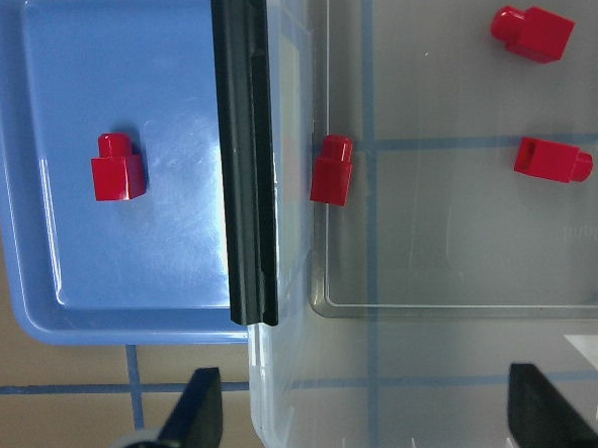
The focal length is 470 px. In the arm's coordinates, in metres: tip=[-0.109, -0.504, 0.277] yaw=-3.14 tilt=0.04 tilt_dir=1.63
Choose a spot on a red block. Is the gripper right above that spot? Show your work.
Red block: at (535, 33)
Going straight down, the gripper lands at: (340, 224)
Offset right in the image ~ 0.156 m
Offset up in the image ~ 0.158 m
Image right, in the arm's axes = (cos(yaw), sin(yaw)) = (cos(-3.14), sin(-3.14)) = (-1.000, -0.002)
Image up, in the arm's axes = (-sin(yaw), cos(yaw)) = (0.002, -1.000)
Move = offset right * image right + offset up * image up = 0.156 * (-1.000, -0.002) + 0.158 * (0.002, -1.000) = (-0.156, -0.158) m
New position = tip + move = (-0.109, -0.504) + (-0.156, -0.158) = (-0.265, -0.662) m
Length of the move = sqrt((-0.156)**2 + (-0.158)**2) = 0.222 m
Lined up (within 0.02 m)? 0.222 >= 0.02, so no
